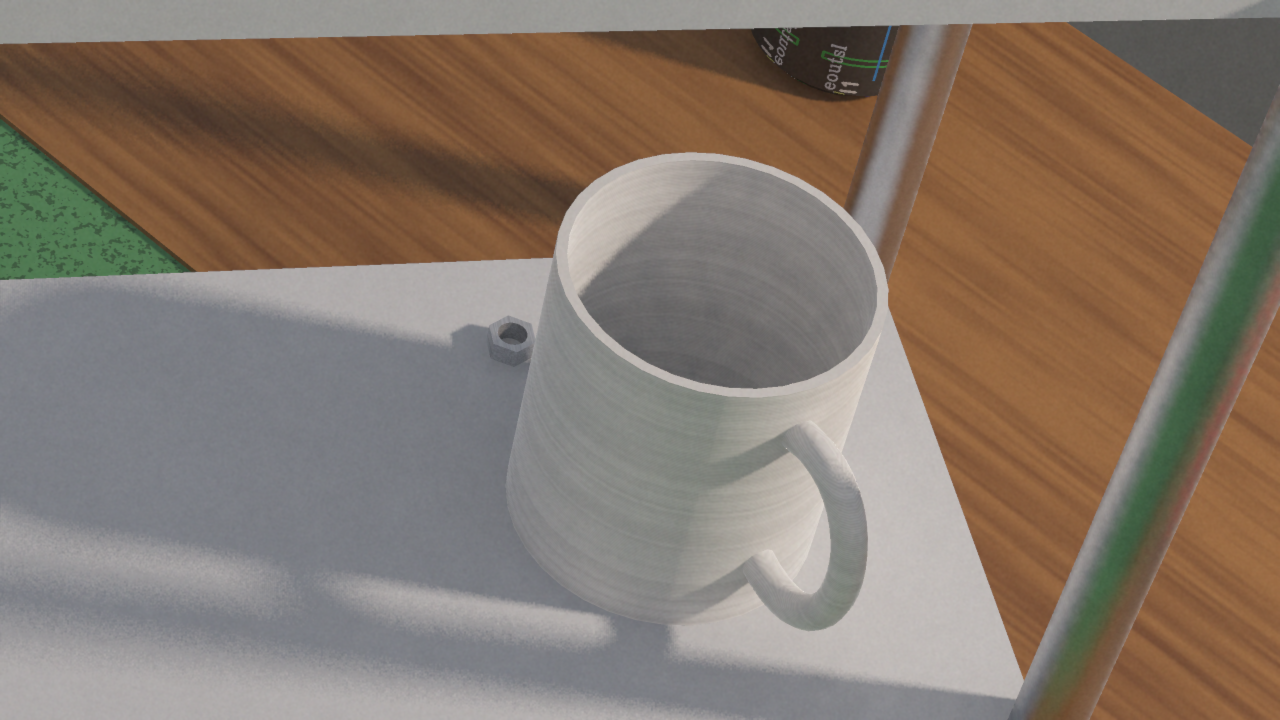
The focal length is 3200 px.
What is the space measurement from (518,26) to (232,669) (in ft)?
0.891

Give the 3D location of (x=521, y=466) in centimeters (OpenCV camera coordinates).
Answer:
(-3.3, 3.0, 88.8)

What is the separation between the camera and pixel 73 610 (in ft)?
2.807

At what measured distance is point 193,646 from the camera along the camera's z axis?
854mm

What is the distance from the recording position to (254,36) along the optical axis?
2.058ft

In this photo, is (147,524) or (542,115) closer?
(147,524)

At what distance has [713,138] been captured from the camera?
1.044 meters

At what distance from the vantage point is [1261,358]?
1.018m

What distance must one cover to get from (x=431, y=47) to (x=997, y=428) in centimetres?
22.9

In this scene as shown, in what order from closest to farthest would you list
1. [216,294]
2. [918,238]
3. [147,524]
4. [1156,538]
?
[1156,538] → [147,524] → [216,294] → [918,238]

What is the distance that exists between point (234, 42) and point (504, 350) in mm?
167

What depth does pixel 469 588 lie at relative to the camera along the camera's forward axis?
884 mm

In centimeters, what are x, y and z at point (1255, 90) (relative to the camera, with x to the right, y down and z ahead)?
(27.2, -11.9, 141.3)

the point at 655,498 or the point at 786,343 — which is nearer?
the point at 655,498

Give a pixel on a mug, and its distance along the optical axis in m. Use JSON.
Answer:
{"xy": [681, 455], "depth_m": 0.835}

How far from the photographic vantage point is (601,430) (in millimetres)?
842

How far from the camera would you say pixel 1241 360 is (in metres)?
0.759

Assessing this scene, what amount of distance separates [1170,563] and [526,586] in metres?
0.200
